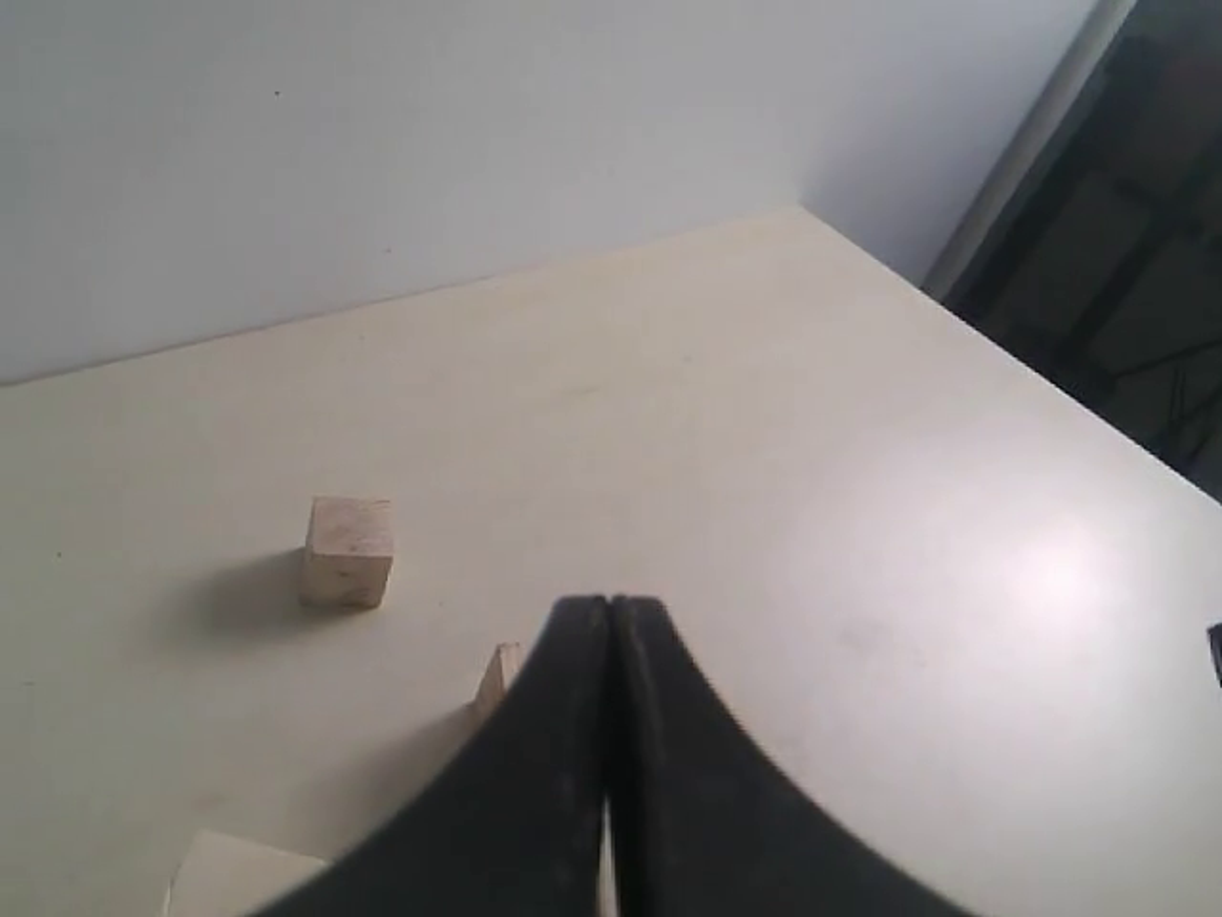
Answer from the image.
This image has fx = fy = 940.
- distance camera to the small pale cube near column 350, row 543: 46.2 centimetres
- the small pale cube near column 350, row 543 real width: 4.0 centimetres
